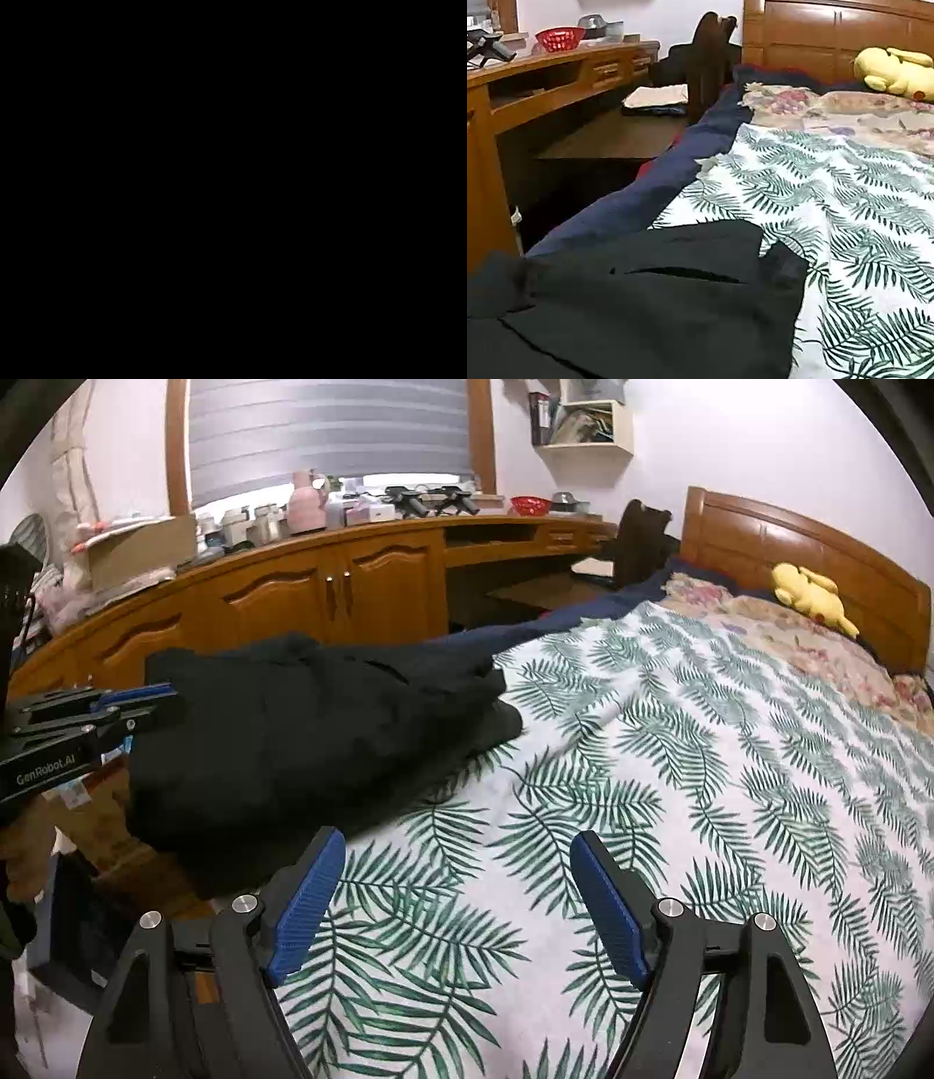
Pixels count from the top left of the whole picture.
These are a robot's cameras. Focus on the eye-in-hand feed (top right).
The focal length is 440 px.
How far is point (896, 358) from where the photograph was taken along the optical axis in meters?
0.361

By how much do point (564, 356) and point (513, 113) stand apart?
1069mm

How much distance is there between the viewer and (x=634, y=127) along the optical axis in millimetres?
1514

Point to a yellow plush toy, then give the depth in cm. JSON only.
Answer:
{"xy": [904, 76], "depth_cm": 158.6}

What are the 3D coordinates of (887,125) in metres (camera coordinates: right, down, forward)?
(0.644, -0.253, 1.422)

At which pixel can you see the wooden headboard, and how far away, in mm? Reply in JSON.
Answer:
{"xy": [896, 24], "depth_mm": 1733}

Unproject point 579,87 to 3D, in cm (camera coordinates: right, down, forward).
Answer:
(-41.6, -37.7, 147.8)

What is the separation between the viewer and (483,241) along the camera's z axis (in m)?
1.024

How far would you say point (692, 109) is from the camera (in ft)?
4.504

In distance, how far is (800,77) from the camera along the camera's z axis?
5.723 ft

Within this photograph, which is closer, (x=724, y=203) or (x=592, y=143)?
(x=724, y=203)

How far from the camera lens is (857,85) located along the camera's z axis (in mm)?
1655

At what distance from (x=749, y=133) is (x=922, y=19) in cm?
125.1

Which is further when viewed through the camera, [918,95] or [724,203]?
[918,95]

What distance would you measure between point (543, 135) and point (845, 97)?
1099mm

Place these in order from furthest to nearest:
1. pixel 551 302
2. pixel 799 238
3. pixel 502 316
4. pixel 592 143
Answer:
pixel 592 143
pixel 799 238
pixel 551 302
pixel 502 316

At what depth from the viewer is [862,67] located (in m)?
1.645

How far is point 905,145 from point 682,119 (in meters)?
0.769

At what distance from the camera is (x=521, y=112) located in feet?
3.825
